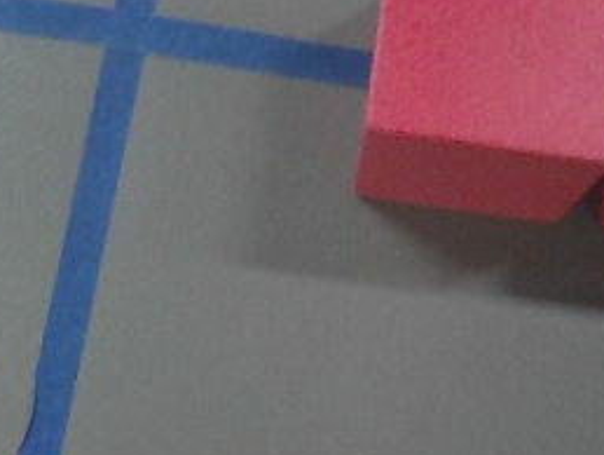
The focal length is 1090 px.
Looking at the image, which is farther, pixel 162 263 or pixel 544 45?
pixel 162 263

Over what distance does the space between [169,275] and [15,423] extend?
50mm

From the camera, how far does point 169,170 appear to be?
0.871ft

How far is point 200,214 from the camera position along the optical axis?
263 millimetres

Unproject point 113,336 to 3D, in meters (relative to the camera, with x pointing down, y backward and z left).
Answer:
(0.026, -0.256, 0.045)

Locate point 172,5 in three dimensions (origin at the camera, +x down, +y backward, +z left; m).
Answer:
(-0.055, -0.275, 0.032)

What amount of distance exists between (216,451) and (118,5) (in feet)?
0.370

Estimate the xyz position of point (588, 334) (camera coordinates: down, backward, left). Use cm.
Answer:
(2.5, -25.8, -6.8)

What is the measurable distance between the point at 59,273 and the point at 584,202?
0.416 feet

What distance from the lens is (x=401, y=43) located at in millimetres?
219

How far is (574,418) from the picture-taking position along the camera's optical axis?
253mm

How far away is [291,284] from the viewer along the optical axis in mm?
260

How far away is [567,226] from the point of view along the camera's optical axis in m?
0.263

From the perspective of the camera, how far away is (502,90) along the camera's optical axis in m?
0.217

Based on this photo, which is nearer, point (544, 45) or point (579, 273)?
point (544, 45)

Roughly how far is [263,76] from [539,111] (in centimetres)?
8.0

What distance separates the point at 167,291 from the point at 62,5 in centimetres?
7.7

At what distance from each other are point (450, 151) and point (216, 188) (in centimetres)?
6.7

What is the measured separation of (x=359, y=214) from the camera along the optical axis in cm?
26.4

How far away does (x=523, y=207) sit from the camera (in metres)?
0.251

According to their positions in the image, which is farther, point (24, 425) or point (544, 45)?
point (24, 425)
